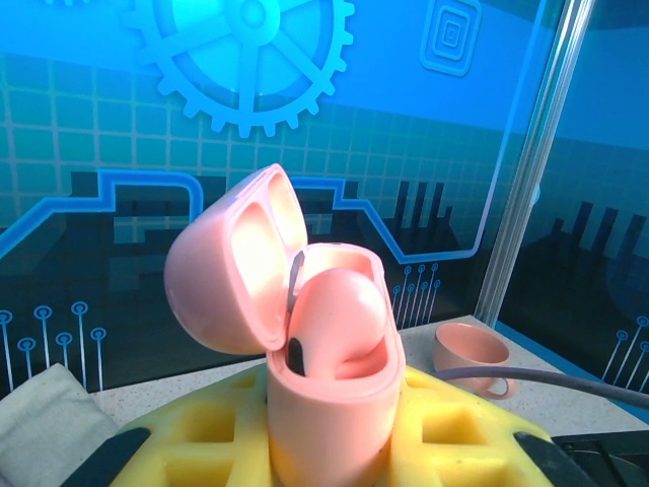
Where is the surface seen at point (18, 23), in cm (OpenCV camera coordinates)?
(-28.8, -20.6, 36.9)

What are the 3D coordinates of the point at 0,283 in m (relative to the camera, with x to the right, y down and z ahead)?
(-0.355, 0.045, 0.428)

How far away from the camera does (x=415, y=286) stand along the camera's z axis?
2.569 feet

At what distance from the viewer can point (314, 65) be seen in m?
0.530

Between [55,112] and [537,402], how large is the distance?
766 millimetres

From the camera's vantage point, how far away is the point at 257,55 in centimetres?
48.8

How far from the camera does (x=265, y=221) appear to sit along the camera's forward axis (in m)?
0.072

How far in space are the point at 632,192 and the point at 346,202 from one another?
1.635ft

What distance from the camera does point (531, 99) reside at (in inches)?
30.49

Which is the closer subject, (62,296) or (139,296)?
(62,296)

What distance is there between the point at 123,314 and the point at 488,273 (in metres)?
0.736

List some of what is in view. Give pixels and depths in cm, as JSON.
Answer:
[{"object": "salmon-pink charging case", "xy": [330, 411], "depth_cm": 5.3}]

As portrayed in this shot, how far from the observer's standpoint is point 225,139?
1.650 feet

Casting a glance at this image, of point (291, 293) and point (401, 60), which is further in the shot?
point (401, 60)

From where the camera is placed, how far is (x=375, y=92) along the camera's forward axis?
592 millimetres

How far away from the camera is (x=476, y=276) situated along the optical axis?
87.5cm

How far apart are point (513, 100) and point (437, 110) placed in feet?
0.647

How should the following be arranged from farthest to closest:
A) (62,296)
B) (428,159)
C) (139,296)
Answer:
(428,159)
(139,296)
(62,296)
